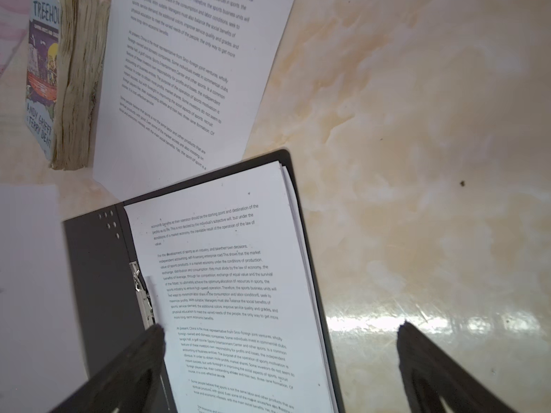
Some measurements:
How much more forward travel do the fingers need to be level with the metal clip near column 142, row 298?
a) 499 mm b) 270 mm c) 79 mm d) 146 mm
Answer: d
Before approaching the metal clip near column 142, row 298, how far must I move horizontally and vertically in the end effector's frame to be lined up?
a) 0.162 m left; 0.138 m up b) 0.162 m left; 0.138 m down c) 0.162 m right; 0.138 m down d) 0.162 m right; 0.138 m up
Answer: b
